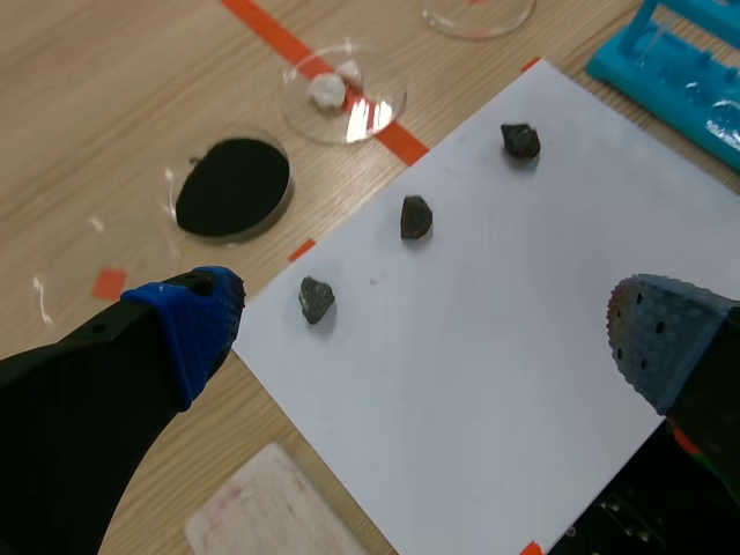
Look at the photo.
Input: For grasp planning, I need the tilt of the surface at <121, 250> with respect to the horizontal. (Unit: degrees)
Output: 0
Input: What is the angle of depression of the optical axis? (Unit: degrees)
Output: 69
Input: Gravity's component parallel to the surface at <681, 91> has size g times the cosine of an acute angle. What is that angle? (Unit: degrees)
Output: 88
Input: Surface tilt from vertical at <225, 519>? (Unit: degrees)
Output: 89
